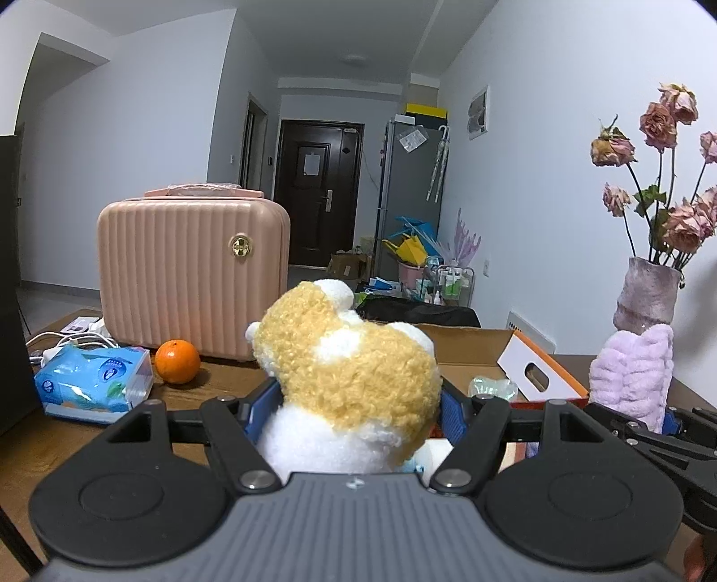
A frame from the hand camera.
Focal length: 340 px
Q: Ranking pixel 114,130 and pixel 142,241 by distance from the camera, which comes out farther?
A) pixel 114,130
B) pixel 142,241
A: A
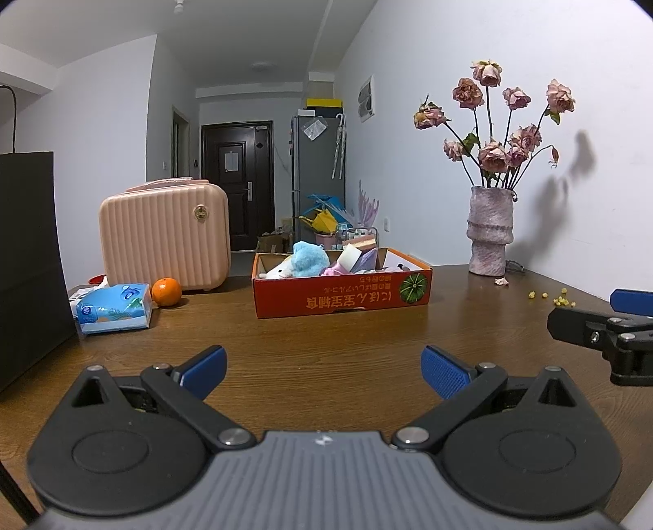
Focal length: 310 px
Q: Ranking pixel 338,96 and pixel 268,345 by distance from the camera, which comes out farther?
A) pixel 338,96
B) pixel 268,345
A: A
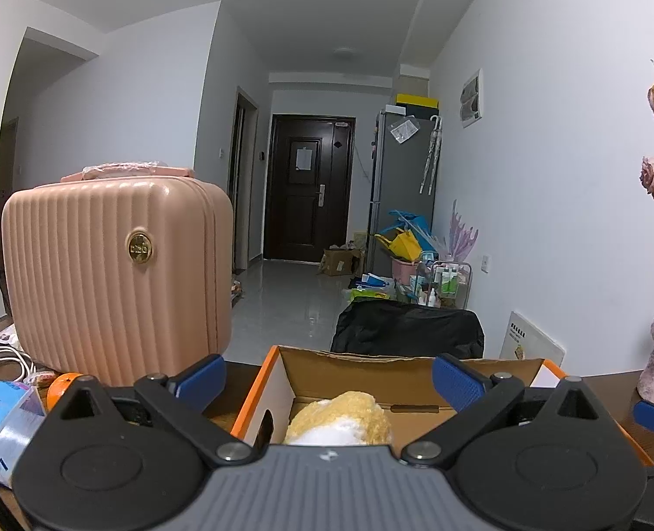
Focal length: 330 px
Q: Ranking pixel 287,259 and pixel 258,49 by distance from the camera, which comes out farther?
A) pixel 258,49
B) pixel 287,259
A: B
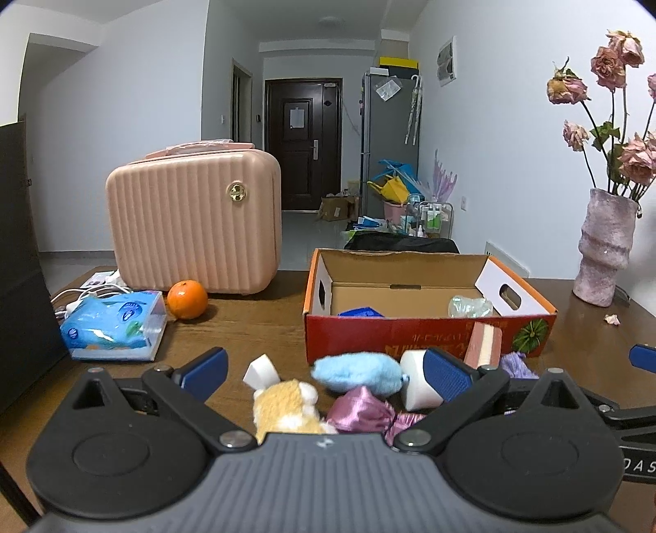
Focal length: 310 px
Q: Ranking pixel 252,428 and pixel 190,251 by distance from the camera, which comes out farther?
A) pixel 190,251
B) pixel 252,428
A: A
